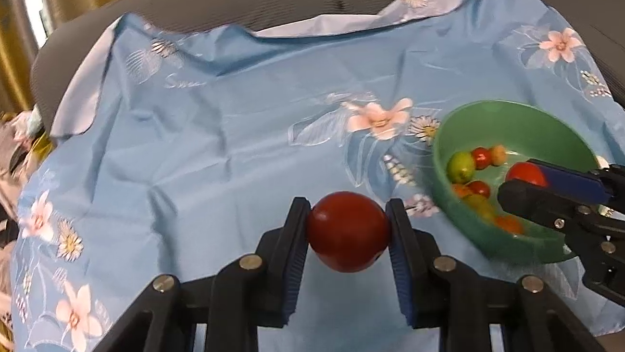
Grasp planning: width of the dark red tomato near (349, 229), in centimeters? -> Approximately 3.0 centimeters.
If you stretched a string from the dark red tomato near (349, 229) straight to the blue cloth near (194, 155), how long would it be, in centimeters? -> Approximately 31.1 centimeters.
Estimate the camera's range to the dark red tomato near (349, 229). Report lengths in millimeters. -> Approximately 98 millimeters.
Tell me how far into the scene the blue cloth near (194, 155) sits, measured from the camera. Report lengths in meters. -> Approximately 0.336 meters.
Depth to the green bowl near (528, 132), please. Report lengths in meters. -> Approximately 0.338 meters.
